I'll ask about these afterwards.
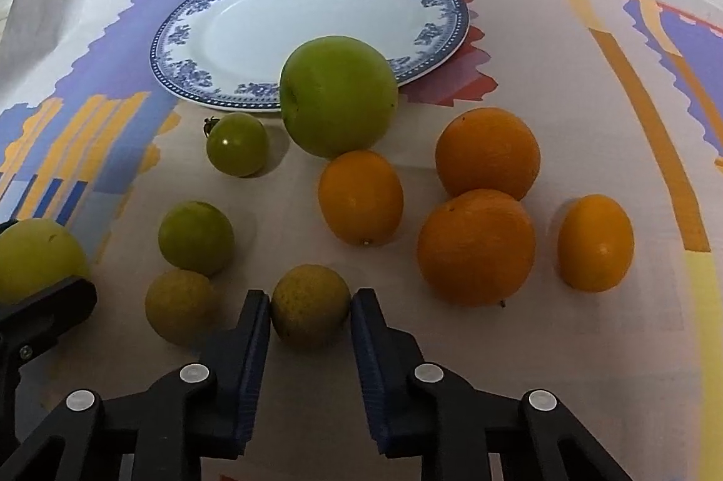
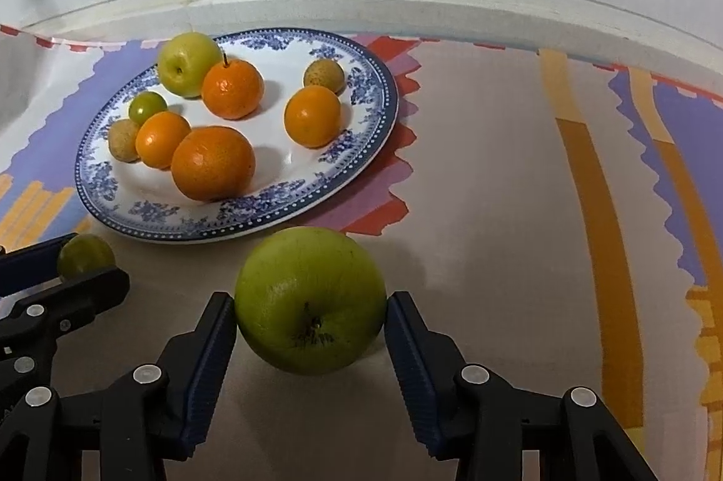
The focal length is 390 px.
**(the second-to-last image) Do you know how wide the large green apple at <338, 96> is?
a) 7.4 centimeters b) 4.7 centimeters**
b

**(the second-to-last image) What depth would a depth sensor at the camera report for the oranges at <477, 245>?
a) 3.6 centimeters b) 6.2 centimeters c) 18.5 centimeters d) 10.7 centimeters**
d

